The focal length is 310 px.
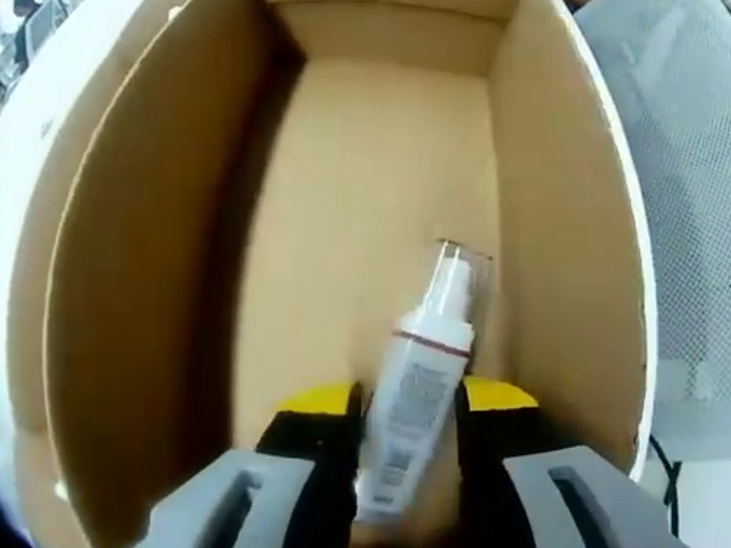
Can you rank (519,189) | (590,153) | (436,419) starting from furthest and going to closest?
1. (519,189)
2. (436,419)
3. (590,153)

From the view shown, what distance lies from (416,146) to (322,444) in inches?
5.68

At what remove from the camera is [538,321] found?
99mm

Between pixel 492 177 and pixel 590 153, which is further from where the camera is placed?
pixel 492 177

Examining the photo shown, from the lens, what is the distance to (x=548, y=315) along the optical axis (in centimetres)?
9.2

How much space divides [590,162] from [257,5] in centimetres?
18.3

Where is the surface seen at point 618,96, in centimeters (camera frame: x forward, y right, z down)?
(18.5, 23.6, -16.6)

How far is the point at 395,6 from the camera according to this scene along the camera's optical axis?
0.408ft

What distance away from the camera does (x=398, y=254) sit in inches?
5.58

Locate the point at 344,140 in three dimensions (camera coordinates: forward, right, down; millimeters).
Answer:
(156, -13, -71)

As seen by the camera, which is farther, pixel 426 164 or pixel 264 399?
pixel 426 164

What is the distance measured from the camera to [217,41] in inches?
4.16

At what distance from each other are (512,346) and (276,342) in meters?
0.103

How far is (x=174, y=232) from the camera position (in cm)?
11.3

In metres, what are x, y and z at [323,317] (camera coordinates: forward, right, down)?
(0.137, -0.019, 0.019)

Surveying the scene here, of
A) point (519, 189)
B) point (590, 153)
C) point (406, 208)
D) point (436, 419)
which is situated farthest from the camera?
point (406, 208)

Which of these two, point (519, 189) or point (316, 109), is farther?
point (316, 109)

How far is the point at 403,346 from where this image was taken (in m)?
0.107

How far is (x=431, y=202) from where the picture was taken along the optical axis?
5.78 inches

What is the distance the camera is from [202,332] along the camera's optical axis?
0.434ft

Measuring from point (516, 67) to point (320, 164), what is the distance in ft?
0.375

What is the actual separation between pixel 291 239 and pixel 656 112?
0.308 meters

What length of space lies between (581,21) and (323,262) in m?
0.373
